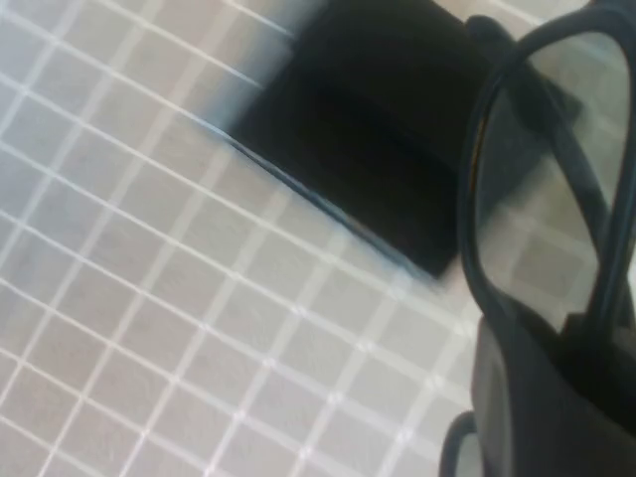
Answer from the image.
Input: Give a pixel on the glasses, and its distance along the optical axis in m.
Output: I can't find the glasses in this picture.
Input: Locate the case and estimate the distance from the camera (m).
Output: column 378, row 128, 0.353 metres
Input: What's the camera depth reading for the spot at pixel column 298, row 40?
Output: 0.360 metres
